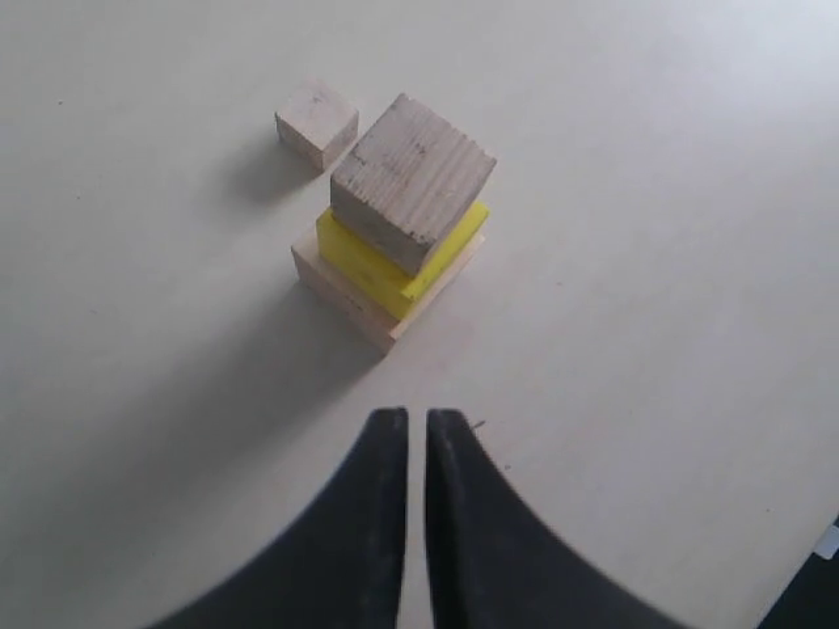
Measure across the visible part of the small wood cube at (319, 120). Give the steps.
True size ≈ 4.8 cm
Opposite edges: (294, 148), (342, 96)
Size in the image = √((342 - 294)² + (148 - 96)²) = 71 px
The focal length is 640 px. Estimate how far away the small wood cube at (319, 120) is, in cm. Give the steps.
Distance = focal length × true size / size in the image = 640 × 4.8 / 71 = 43.3 cm
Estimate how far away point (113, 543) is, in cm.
38.8
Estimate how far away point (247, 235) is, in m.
0.44
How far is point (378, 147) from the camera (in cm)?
25.7
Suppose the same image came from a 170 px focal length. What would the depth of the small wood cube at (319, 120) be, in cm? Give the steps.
Distance = focal length × true size / size in the image = 170 × 4.8 / 71 = 11.5 cm
